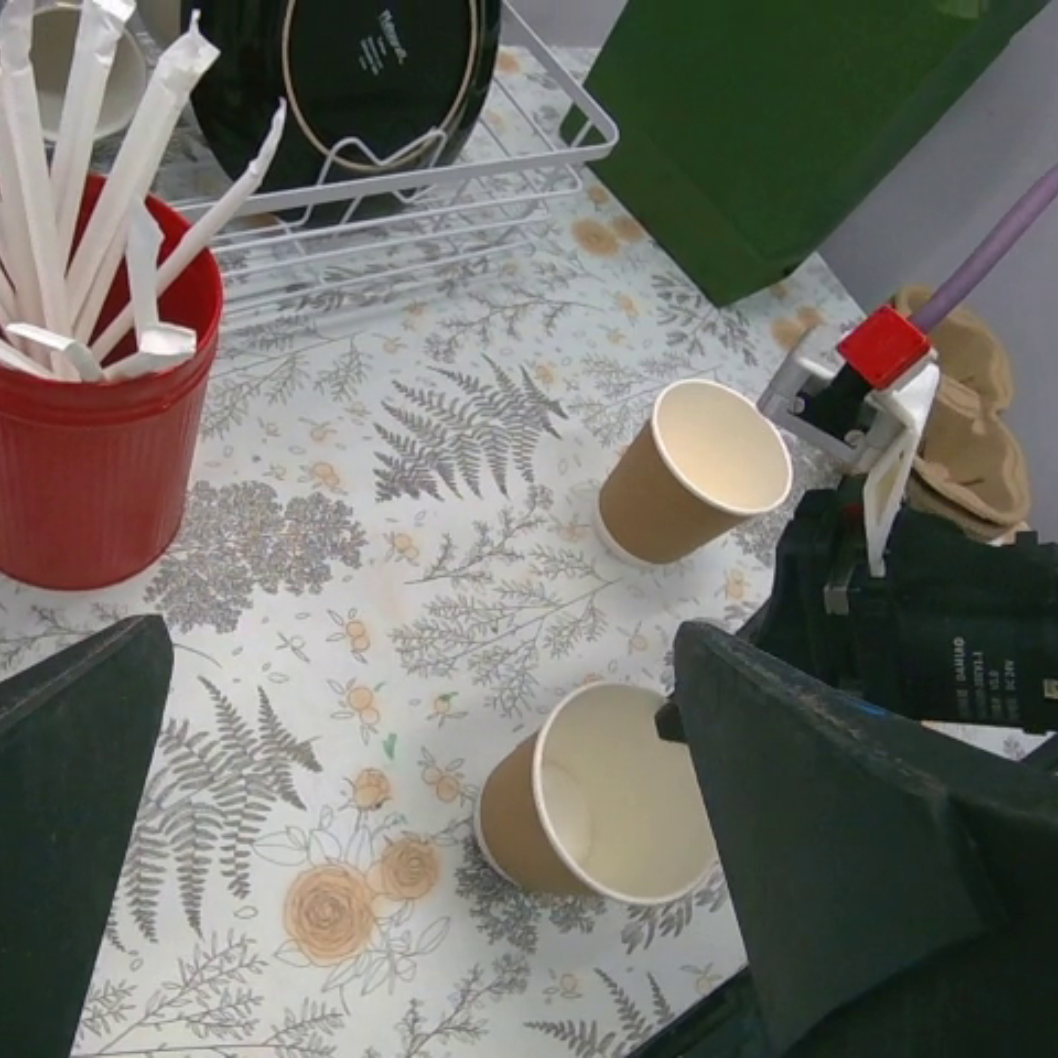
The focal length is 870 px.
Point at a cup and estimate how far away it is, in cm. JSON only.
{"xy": [677, 457], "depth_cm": 49.9}
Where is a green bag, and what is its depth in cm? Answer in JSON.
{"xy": [765, 111], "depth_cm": 59.3}
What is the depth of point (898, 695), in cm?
27.4
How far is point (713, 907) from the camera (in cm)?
43.7
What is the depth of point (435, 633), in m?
0.459
